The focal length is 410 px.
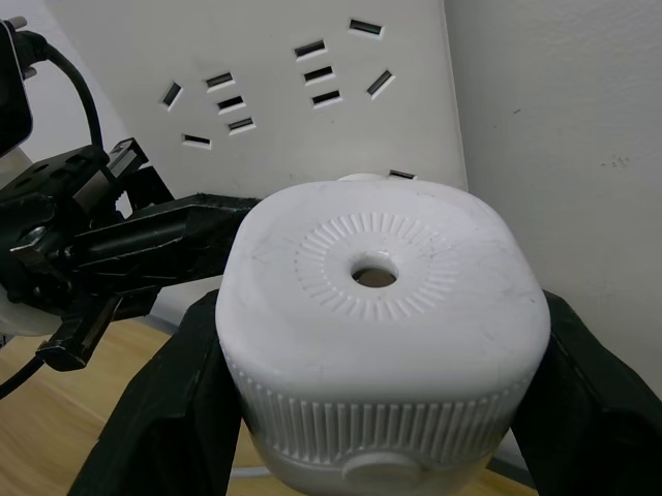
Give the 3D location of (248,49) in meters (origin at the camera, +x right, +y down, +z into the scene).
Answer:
(-0.020, -0.048, 0.099)

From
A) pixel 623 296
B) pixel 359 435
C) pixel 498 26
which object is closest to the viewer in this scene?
pixel 359 435

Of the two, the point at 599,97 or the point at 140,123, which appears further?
the point at 599,97

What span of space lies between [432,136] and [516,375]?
0.233ft

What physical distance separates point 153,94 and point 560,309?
110 millimetres

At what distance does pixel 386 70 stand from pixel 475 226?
0.047 m

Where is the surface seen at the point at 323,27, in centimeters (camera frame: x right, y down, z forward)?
(-0.2, -5.2, 9.4)

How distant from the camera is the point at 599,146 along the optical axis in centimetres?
16.2

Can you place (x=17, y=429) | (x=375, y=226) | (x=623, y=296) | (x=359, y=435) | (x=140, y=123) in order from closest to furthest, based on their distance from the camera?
(x=359, y=435)
(x=375, y=226)
(x=140, y=123)
(x=623, y=296)
(x=17, y=429)

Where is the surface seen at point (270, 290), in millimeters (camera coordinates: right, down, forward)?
(-10, 8, 68)

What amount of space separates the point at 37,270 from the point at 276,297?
0.340ft

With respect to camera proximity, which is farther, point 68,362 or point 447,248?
point 68,362

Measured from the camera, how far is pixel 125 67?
0.103 metres

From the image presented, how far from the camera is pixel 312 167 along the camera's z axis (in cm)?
11.9

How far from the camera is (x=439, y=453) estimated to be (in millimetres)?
65

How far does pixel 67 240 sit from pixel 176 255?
0.036 meters

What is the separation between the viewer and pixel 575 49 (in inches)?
5.52

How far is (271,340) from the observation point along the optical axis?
0.062m

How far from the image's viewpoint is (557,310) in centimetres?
7.7

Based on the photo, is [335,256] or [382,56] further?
[382,56]

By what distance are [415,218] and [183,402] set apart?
5.5 centimetres

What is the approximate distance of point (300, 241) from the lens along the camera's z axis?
79mm

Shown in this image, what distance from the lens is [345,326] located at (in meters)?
0.064
